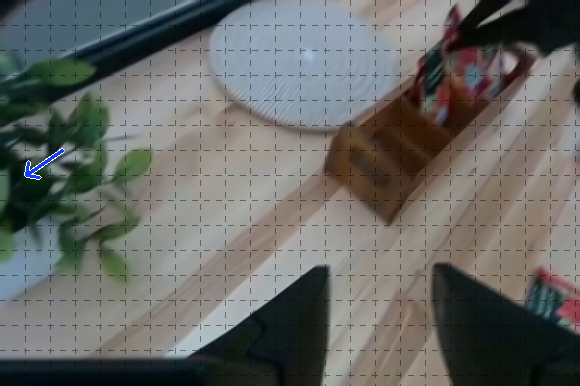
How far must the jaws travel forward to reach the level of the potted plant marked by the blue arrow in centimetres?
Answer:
10.0 centimeters.
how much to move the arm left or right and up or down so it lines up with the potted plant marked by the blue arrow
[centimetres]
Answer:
Left by 17.6 centimeters / up by 0.5 centimeters.
